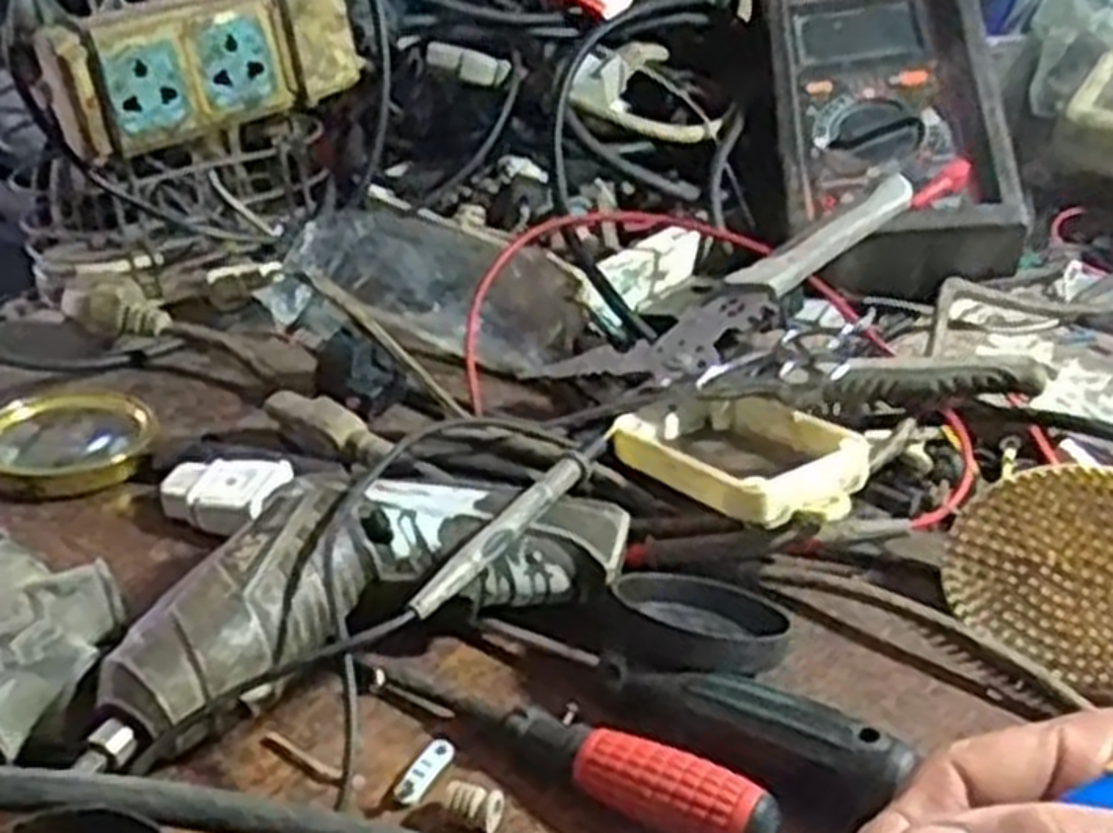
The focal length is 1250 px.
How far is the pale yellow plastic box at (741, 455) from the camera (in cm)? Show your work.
Edges: (616, 419), (851, 509)
True size ≈ 9.7 cm
Apparent size = sqrt((851 - 616)^2 + (509 - 419)^2) = 252 px
Distance = focal length * true size / apparent size = 1250 * 9.7 / 252 = 48.1 cm
